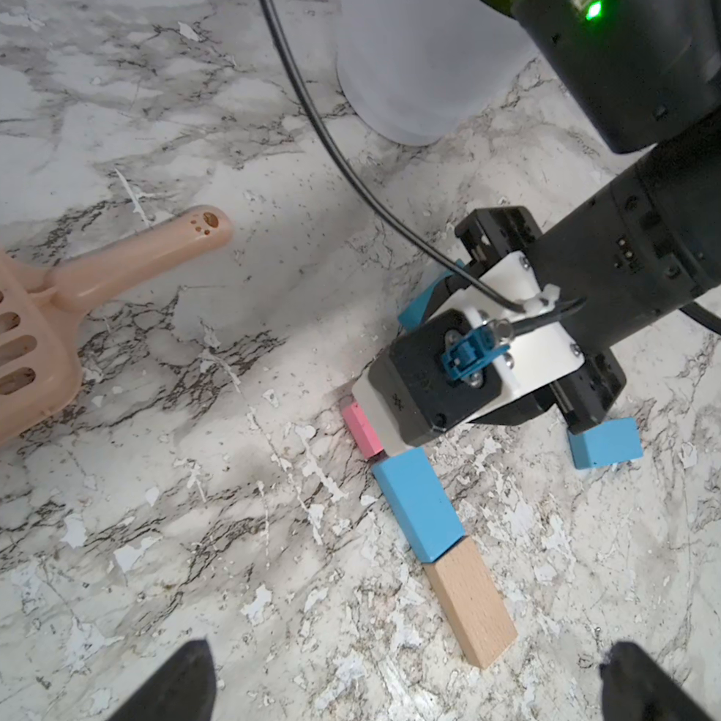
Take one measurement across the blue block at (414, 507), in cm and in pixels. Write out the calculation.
Real size ≈ 3.1 cm
Opposite edges: (396, 517), (444, 492)
Size in pixels = √((444 − 396)² + (517 − 492)²) = 54 px
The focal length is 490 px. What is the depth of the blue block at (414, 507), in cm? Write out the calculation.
Depth = focal length × real size / size in pixels = 490 × 3.1 / 54 = 28.1 cm
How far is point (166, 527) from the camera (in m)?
0.227
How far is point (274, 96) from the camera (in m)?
0.313
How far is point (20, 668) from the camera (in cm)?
19.2
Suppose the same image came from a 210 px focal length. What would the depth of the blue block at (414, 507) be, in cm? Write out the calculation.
Depth = focal length × real size / size in pixels = 210 × 3.1 / 54 = 12.1 cm
